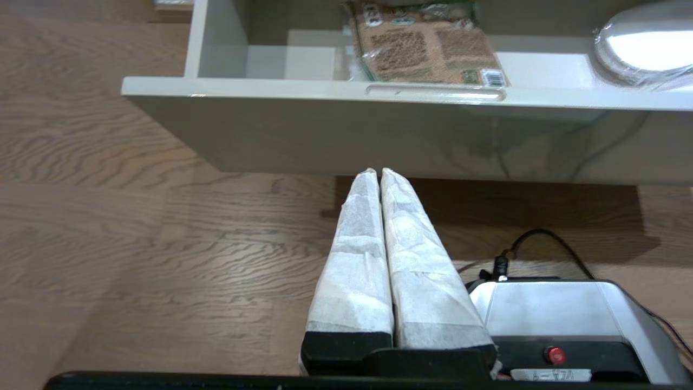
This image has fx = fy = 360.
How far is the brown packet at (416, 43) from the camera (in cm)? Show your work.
True span ~ 19.0 cm
Opposite edges: (354, 44), (489, 43)
Apparent span = sqrt((489 - 354)**2 + (44 - 43)**2) = 135 px
Depth = focal length * true span / apparent span = 360 * 19.0 / 135 = 50.7 cm
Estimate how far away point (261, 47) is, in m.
0.57
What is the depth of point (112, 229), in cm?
91.4
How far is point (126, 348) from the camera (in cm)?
85.0
